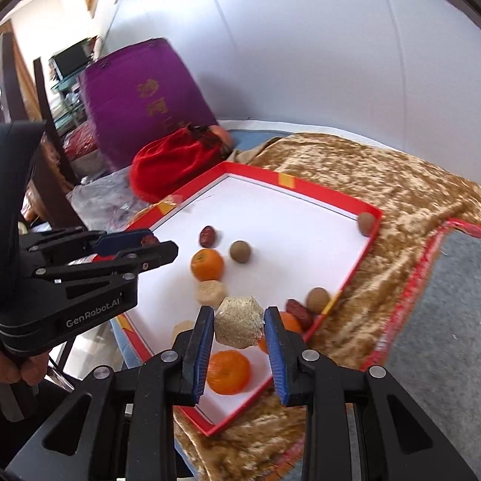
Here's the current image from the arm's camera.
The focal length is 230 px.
[request] Does the orange near (x=207, y=266) fit in 60 millimeters of space side to side?
[A] No
[B] Yes
[reply] [B]
[request] Which of the red pouch near (x=168, y=162) and the orange near (x=207, y=266) is the camera farther from?
[A] the red pouch
[B] the orange
[reply] [A]
[request] Which has more distance from the camera: the red-rimmed white tray or the wrinkled red date near (x=293, y=306)?
[A] the red-rimmed white tray
[B] the wrinkled red date
[reply] [A]
